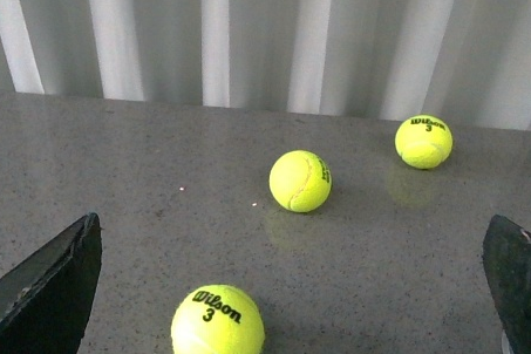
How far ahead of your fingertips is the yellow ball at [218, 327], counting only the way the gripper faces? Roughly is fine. ~5 inches
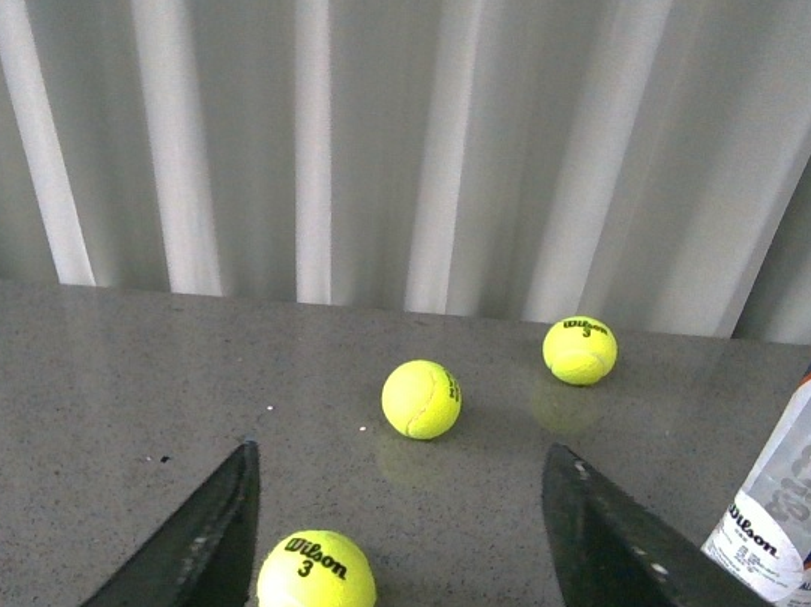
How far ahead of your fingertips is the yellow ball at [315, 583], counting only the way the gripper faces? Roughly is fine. ~5 inches
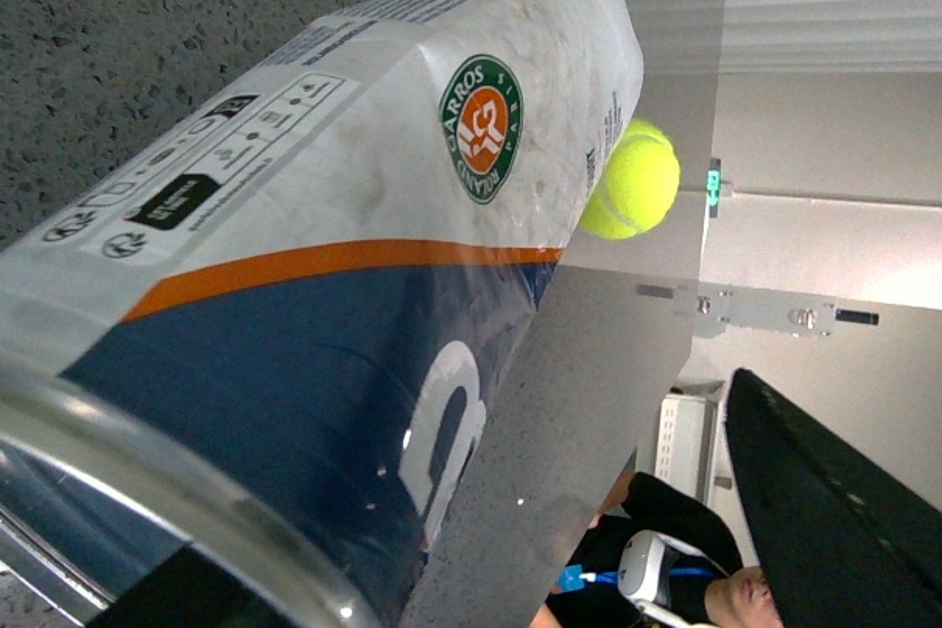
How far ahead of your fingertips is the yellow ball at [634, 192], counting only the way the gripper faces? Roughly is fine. ~9 inches
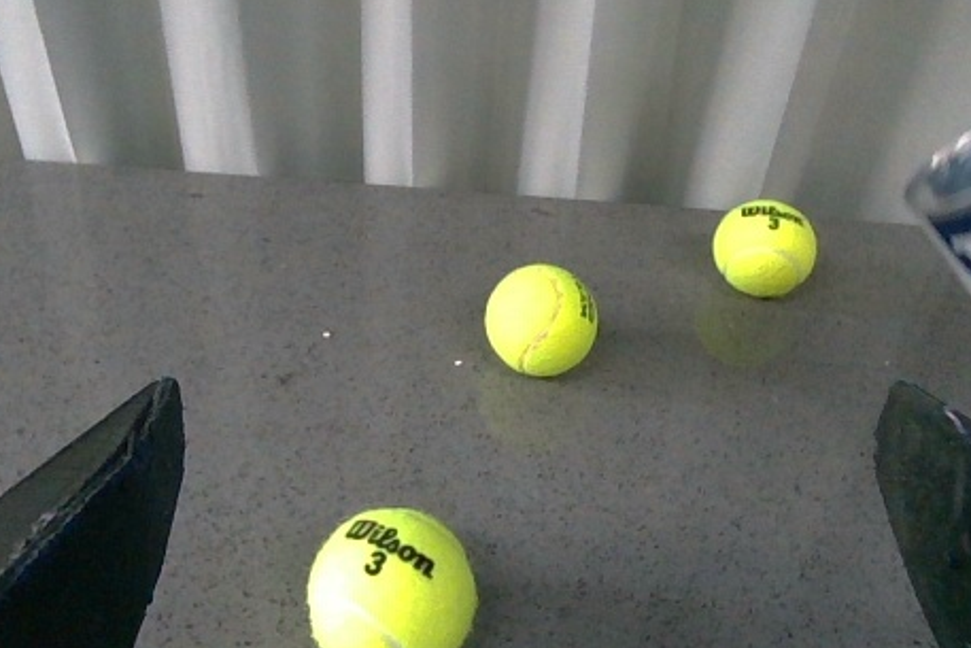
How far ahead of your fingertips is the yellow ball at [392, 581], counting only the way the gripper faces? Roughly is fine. ~5 inches
